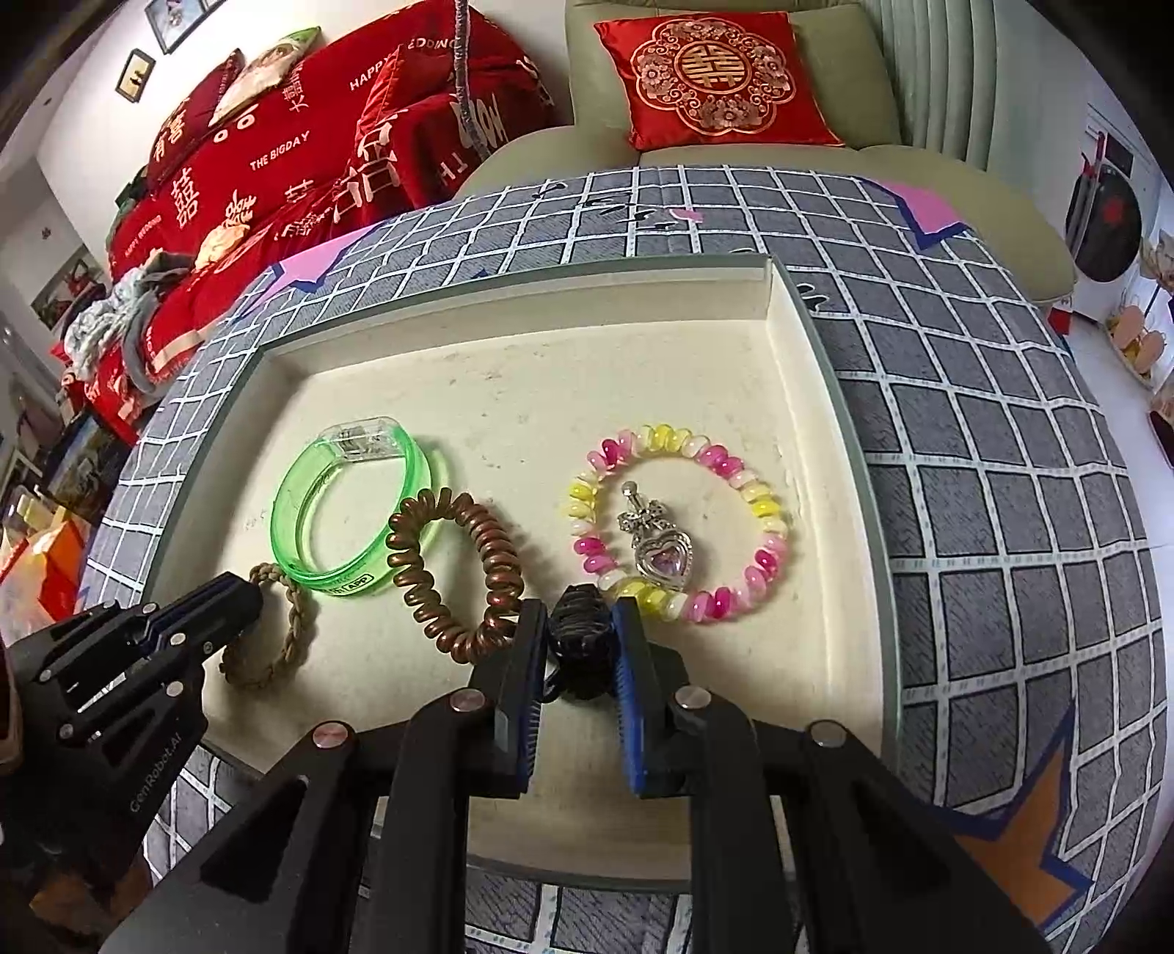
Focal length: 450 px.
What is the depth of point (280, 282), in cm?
37.1
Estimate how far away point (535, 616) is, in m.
0.109
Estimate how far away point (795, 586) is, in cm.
12.5
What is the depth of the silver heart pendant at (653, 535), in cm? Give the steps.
Real size ~ 1.6 cm
Opposite edges: (633, 553), (671, 520)
Size in pixels = sqrt((671 - 633)**2 + (553 - 520)**2) = 50 px
Depth = focal length * real size / size in pixels = 450 * 1.6 / 50 = 14.4 cm
